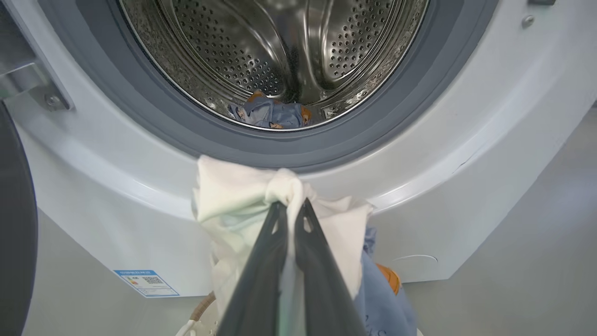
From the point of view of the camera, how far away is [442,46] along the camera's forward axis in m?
0.180

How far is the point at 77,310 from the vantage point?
414mm

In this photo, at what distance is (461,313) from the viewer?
1.282 feet

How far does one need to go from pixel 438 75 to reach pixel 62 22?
293mm

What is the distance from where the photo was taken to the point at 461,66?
0.627 ft

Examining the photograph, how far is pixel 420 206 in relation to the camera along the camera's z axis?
27.4cm

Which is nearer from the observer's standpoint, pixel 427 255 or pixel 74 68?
pixel 74 68

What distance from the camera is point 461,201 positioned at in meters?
0.274

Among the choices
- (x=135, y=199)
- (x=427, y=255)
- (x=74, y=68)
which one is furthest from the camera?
(x=427, y=255)

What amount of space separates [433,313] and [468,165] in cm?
31.6

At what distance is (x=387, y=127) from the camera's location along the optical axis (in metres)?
0.222

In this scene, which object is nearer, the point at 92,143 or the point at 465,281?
the point at 92,143

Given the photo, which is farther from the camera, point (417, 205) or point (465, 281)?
point (465, 281)

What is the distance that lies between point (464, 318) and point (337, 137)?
41.5cm

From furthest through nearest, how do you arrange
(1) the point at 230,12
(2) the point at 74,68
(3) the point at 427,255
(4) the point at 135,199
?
1. (1) the point at 230,12
2. (3) the point at 427,255
3. (4) the point at 135,199
4. (2) the point at 74,68

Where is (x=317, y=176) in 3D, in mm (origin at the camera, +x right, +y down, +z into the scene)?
(22, 16, 262)

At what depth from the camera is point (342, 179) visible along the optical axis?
26.6 centimetres

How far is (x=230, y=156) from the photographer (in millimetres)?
239

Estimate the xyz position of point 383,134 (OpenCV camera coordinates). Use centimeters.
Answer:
(8.4, -2.8, 22.7)

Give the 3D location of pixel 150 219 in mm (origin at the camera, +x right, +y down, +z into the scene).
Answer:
(-174, 66, 263)

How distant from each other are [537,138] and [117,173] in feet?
1.416

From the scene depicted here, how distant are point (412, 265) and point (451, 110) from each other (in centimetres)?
27.9

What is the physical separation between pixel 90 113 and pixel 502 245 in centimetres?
73.0
